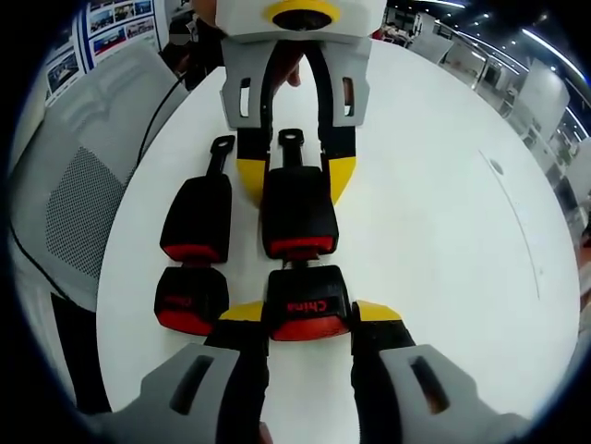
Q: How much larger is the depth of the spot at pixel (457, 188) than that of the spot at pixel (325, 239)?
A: 6.6 cm.
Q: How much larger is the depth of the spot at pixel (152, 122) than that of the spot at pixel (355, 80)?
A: 13.8 cm.
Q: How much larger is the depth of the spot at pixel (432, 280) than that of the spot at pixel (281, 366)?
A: 3.0 cm.
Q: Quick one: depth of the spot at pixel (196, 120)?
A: 24.3 cm.
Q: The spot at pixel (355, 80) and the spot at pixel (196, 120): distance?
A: 25.3 cm.
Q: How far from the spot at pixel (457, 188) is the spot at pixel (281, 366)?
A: 27.0 cm.
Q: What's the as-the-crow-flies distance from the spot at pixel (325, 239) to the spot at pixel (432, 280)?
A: 10.6 cm.
